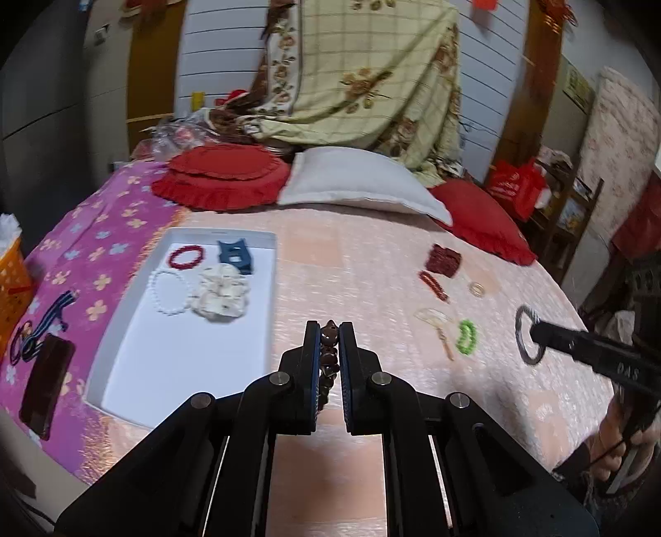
1. So how much further back is the spot at pixel (297, 217) than the spot at pixel (244, 382), then? In cm, please. Just the number.
29.0
2. Please give distance of the spot at pixel (297, 217) from the spot at pixel (455, 295). In cm, please. Just the number.
36.4
3. How far from the camera would you say the spot at pixel (382, 109) is? In cm, please. Just the number.
84.5
4. Between the spot at pixel (446, 285) and the spot at pixel (521, 175), how much farther out is the latter? In cm, please. Just the number.
55.8
5. Is the spot at pixel (455, 295) less than 80 cm out from the lens? Reply YES or NO.
YES.
6. What's the z-distance of the spot at pixel (507, 255) from the camera? In cm, please. Just the number.
59.1
